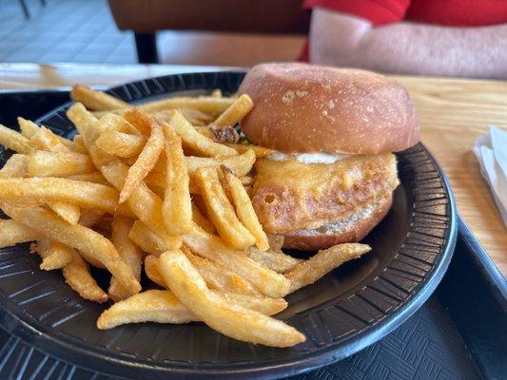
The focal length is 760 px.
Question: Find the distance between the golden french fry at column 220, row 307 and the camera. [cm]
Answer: Roughly 36.0 centimeters

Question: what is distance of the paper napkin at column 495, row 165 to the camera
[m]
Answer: Roughly 0.507 meters

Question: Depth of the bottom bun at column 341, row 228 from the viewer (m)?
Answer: Roughly 0.444 meters

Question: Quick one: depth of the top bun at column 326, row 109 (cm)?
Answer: Roughly 44.2 centimeters

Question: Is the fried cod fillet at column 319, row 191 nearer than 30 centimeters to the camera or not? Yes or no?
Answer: No

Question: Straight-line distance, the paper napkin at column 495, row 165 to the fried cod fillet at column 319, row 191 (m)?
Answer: Roughly 0.145 meters

